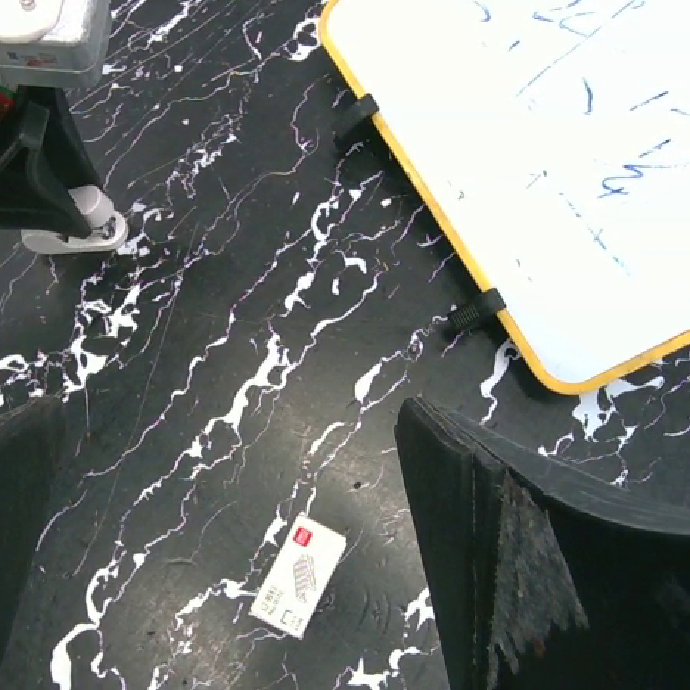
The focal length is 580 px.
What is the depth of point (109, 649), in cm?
31.8
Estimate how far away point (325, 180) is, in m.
0.390
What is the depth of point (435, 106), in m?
0.346
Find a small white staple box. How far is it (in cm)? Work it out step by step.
Pixel: (294, 587)
Opposite edges: (274, 627), (324, 526)
Span in pixels = √((324 - 274)² + (627 - 526)²) = 113 px
Real span ≈ 6.0 cm
Distance = focal length · real span / span in pixels = 580 · 6.0 / 113 = 30.8 cm
